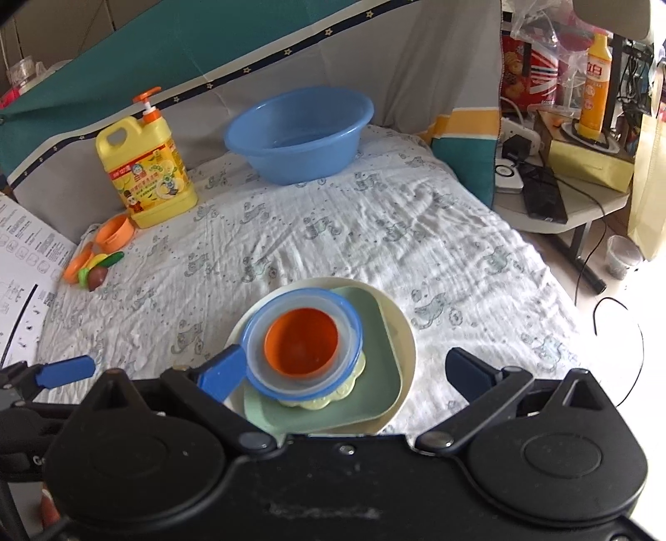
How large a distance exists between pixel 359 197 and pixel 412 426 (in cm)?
34.0

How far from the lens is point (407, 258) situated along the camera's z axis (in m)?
0.360

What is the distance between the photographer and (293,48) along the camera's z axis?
49.5 centimetres

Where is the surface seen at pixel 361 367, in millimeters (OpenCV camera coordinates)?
(14, 82, 265)

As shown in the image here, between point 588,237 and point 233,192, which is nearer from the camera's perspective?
point 233,192

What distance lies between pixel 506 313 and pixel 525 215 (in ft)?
0.855

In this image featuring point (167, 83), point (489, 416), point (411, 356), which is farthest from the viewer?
point (167, 83)

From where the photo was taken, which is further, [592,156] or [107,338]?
[592,156]

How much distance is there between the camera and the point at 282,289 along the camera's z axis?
0.335m

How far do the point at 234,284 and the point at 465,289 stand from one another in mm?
280

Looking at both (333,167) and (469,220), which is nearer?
(469,220)

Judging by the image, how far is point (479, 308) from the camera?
29.6 cm

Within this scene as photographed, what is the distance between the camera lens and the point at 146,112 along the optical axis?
1.329ft

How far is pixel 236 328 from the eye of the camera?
308 mm

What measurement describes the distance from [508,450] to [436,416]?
0.679ft

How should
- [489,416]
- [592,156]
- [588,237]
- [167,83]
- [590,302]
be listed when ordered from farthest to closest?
[588,237], [590,302], [167,83], [592,156], [489,416]

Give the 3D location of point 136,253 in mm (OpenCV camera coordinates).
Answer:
(-391, -39, 484)

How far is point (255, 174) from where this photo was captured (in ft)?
1.926

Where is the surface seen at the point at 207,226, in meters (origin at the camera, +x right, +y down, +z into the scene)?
(-0.235, -0.082, 0.489)

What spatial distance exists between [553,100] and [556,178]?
0.366 meters

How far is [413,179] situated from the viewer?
483 mm

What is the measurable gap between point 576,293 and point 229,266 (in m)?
1.018

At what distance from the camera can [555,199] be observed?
0.454 meters
